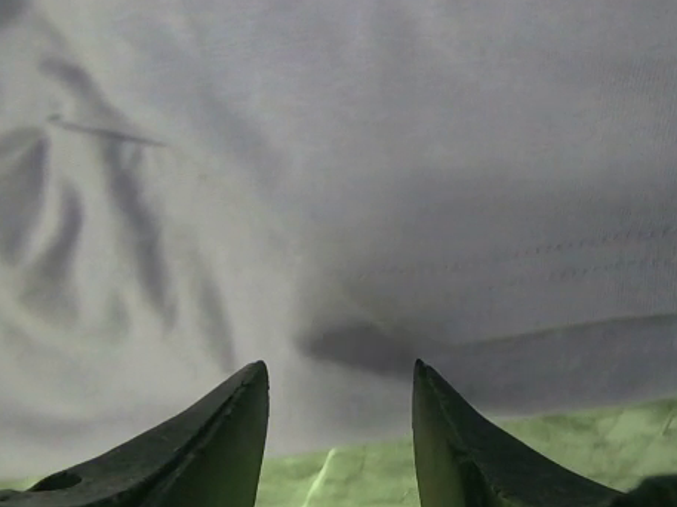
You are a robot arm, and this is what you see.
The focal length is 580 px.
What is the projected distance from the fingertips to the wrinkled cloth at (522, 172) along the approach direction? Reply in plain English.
Projected onto the approach axis, the distance from the fingertips to the wrinkled cloth at (522, 172) comes to 26mm.
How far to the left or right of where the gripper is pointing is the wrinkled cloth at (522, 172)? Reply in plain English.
The left/right displacement of the wrinkled cloth at (522, 172) relative to the tool tip is 42mm to the right.
